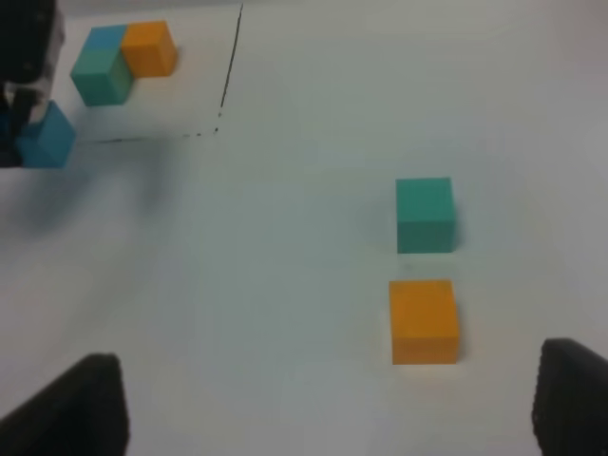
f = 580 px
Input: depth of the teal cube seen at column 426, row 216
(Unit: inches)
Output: 15.4 in or so.
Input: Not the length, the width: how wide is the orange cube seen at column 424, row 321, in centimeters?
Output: Maybe 4.0 cm.
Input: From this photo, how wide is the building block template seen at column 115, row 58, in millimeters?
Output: Looks like 56 mm.
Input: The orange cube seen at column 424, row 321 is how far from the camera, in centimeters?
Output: It's about 34.8 cm away.
